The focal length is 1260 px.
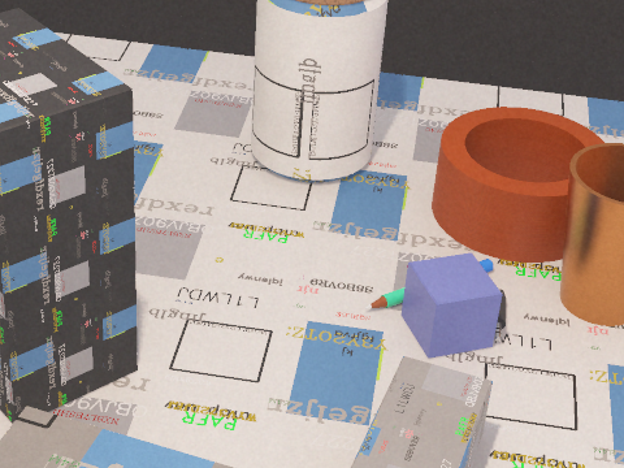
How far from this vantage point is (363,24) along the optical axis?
76.2 cm

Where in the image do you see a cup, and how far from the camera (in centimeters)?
(615, 232), 67.7 centimeters

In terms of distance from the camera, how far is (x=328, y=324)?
706mm

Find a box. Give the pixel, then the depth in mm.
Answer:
(18, 206), 555 mm

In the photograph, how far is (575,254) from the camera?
2.311ft

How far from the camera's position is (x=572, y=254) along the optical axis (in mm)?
707

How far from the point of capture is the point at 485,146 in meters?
0.82

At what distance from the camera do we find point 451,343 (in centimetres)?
68.6

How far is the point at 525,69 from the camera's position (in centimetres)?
254.2

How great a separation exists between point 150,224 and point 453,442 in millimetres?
271

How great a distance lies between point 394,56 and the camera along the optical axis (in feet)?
8.38

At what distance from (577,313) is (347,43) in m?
0.21

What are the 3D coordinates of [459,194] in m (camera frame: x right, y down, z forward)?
(0.089, -0.024, 0.764)

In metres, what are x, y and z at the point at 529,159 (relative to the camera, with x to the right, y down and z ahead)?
(0.142, -0.049, 0.829)
